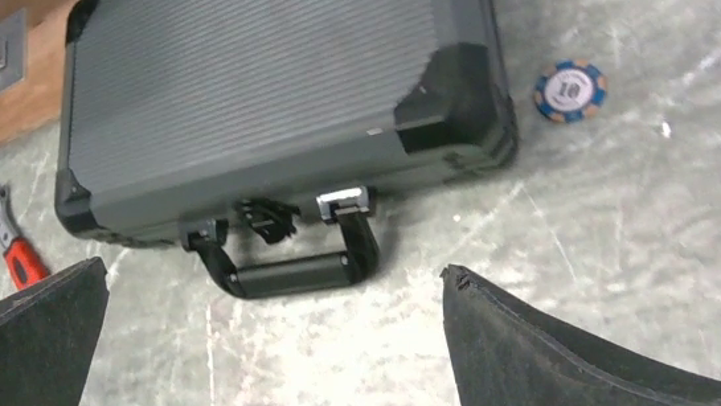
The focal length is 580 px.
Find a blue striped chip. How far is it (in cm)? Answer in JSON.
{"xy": [569, 91], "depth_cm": 36.0}
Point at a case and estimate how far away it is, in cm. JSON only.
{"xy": [262, 74], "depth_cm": 36.2}
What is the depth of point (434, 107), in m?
0.30
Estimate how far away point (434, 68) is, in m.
0.30
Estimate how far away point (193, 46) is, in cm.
40.0
